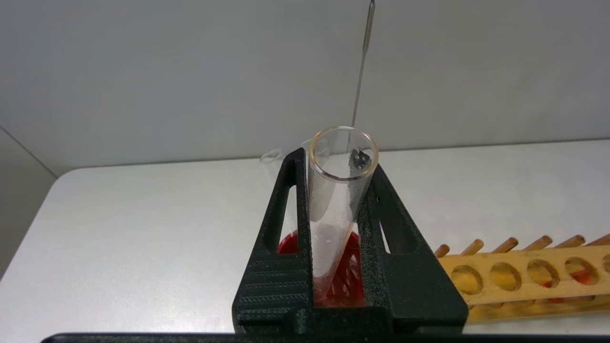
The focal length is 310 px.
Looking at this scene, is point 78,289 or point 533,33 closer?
point 533,33

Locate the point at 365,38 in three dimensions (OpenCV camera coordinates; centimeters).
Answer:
(6.0, -12.3, 28.9)

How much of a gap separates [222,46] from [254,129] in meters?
0.112

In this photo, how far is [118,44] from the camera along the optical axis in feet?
0.922

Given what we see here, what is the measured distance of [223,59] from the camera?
299mm

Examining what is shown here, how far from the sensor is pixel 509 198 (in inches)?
14.58

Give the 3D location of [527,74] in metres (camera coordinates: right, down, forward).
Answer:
(0.246, -0.103, 0.331)

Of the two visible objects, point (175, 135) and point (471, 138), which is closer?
point (175, 135)

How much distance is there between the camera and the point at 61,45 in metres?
0.279

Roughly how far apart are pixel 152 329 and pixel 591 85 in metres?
0.538

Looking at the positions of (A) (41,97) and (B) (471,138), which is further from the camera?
(B) (471,138)

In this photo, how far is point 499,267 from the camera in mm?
237

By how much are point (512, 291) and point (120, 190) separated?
425 mm

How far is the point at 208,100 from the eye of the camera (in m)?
0.337

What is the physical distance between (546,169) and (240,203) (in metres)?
0.396

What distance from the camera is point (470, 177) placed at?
1.284 ft

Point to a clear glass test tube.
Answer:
(333,209)

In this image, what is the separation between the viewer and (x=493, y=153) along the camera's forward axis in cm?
41.5
